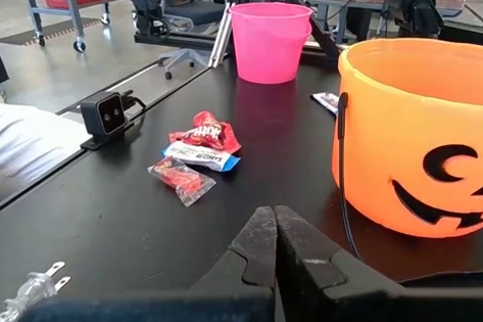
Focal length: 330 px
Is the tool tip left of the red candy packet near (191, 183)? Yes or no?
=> No.
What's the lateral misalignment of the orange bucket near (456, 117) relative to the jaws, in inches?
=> 5.0 inches right.
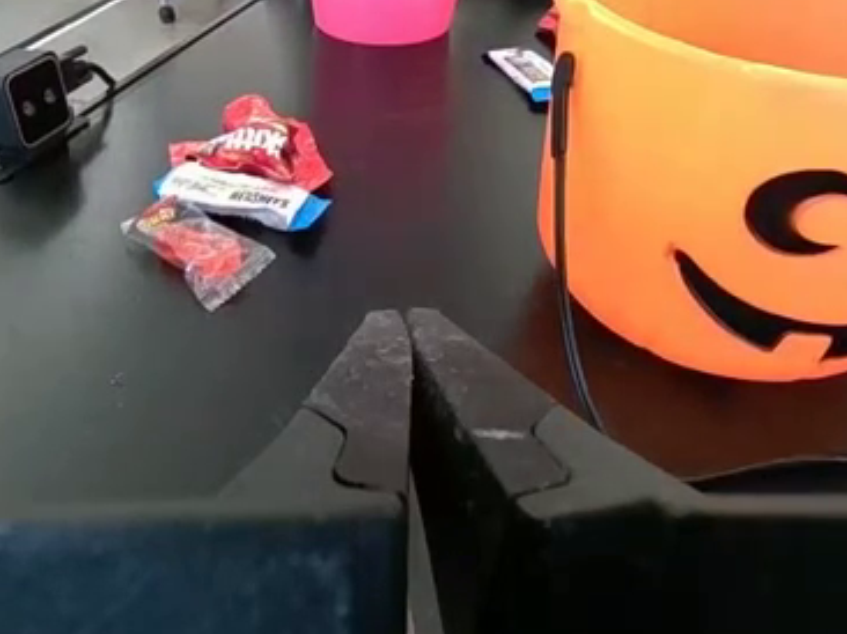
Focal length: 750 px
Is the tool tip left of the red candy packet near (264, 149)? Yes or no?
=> No.
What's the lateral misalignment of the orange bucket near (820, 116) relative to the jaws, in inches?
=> 5.0 inches right.
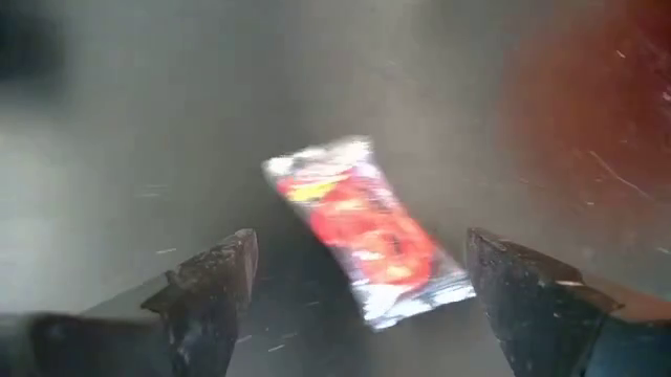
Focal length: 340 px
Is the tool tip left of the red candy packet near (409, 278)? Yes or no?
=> Yes.
